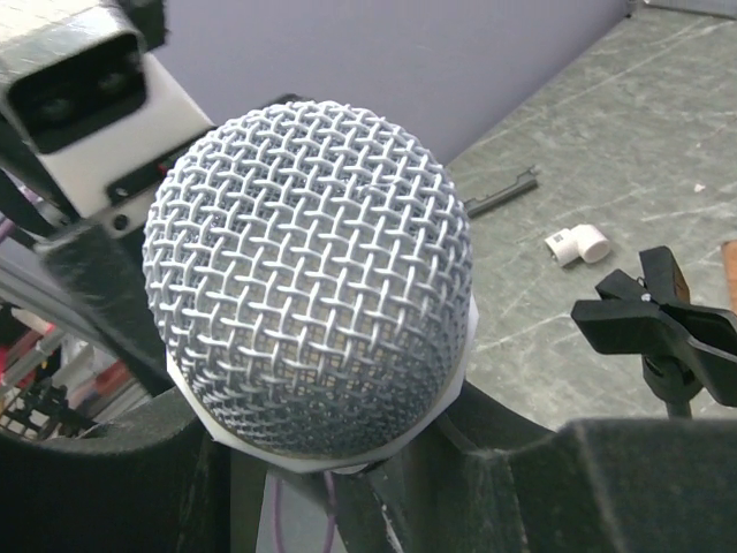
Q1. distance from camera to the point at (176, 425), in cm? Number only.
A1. 7.6

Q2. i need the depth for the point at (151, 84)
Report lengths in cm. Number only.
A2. 16.6

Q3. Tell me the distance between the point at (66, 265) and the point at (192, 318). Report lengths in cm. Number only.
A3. 10.5

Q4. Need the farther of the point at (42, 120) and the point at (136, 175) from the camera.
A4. point at (136, 175)

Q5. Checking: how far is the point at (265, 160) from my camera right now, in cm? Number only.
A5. 7.2

